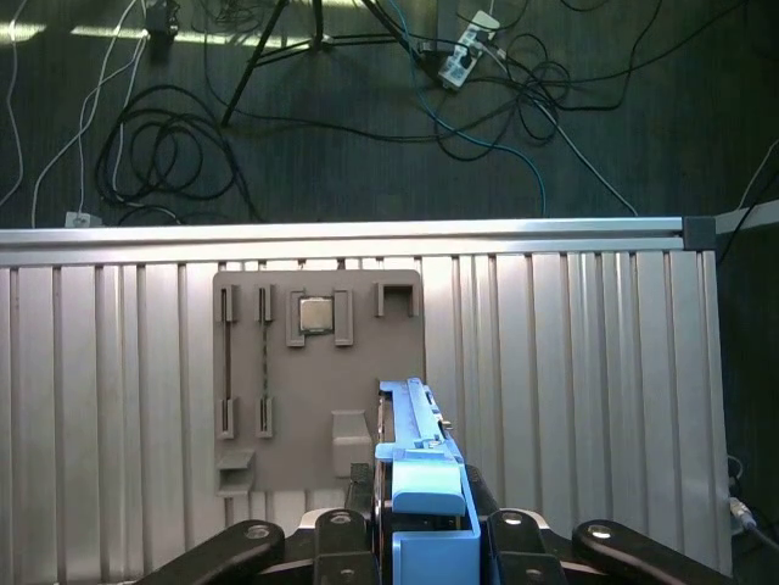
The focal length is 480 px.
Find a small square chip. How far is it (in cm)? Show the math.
Pixel: (314, 315)
Edges: (316, 297), (316, 333)
Size in pixels = 333 - 297 = 36 px
Actual size ~ 3.5 cm
Distance = focal length * actual size / size in pixels = 480 * 3.5 / 36 = 46.7 cm
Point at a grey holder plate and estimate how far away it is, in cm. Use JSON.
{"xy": [319, 379], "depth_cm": 48.1}
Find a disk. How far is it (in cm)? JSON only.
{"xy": [425, 468], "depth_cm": 12.4}
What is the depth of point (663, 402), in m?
0.525
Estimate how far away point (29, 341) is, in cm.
46.6
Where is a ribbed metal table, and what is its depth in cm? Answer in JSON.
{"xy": [584, 367], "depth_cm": 51.8}
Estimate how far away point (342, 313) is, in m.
0.479
